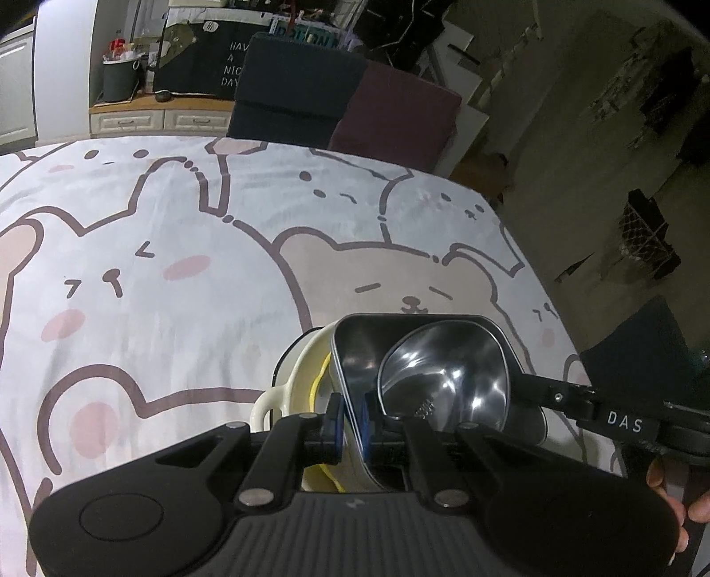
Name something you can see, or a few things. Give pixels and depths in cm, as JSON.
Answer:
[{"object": "bear-print cloth", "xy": [177, 275], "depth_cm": 29.0}, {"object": "cream handled dish", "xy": [297, 381], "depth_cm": 21.4}, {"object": "metal tray", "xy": [355, 355], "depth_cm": 17.5}, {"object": "round metal bowl", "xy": [443, 377], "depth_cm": 19.0}]

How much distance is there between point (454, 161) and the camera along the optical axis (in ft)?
7.393

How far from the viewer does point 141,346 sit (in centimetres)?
24.0

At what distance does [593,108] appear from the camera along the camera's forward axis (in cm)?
123.2

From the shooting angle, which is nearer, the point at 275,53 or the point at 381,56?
the point at 275,53

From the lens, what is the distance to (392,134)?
1747 mm

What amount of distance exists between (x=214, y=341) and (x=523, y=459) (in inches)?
10.16

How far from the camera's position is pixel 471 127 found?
78.58 inches

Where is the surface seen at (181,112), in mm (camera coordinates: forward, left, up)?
(1450, 1010, 1239)

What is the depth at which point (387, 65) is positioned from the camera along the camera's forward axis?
135.3cm

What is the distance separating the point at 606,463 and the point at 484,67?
2.299 metres

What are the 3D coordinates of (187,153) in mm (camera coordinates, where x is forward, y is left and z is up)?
(394, 244, 249)

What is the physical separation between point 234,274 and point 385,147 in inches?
72.58

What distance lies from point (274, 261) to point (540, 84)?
3.023 meters

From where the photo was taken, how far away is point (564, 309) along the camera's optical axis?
2.091 m

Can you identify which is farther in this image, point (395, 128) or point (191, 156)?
point (395, 128)

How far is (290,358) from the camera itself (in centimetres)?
24.3

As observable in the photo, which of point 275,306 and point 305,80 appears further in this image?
point 305,80
